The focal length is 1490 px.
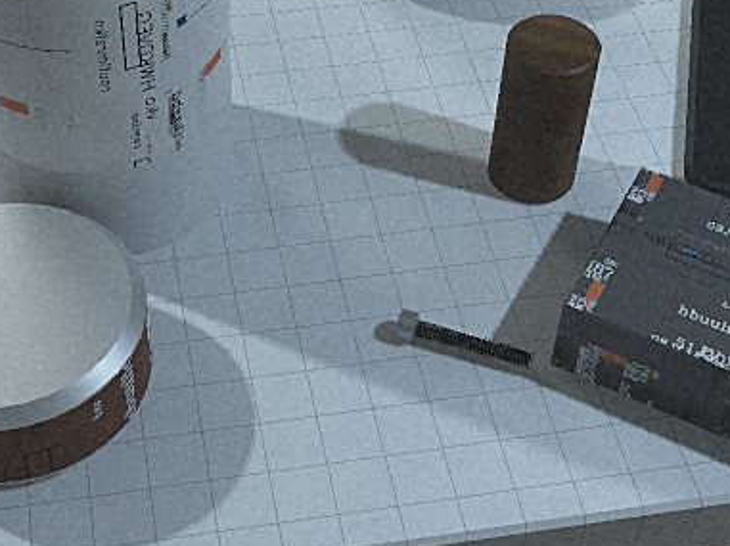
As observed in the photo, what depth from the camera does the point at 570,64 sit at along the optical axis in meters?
0.465

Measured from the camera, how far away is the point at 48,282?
42.9 cm

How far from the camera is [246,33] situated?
560 mm

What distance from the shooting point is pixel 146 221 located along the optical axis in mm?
475

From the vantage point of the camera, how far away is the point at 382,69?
21.65 inches

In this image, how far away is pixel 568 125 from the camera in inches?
18.93

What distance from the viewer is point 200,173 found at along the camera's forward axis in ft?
1.566

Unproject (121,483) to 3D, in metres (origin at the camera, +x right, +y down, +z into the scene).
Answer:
(-0.070, 0.061, 0.427)

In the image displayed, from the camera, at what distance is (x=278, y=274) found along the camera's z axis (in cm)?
48.2

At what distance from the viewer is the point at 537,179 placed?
1.631ft
